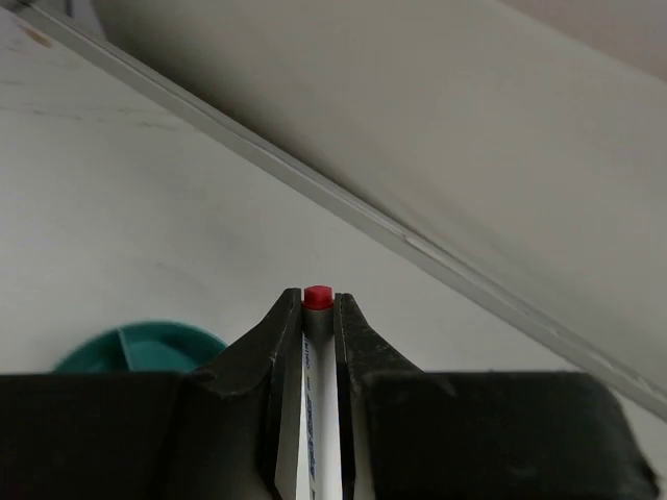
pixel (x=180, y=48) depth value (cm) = 48
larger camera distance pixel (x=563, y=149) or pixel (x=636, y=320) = pixel (x=636, y=320)
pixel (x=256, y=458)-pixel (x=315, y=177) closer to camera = pixel (x=256, y=458)
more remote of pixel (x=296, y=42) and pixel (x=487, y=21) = pixel (x=296, y=42)
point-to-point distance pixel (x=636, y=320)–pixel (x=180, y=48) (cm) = 63
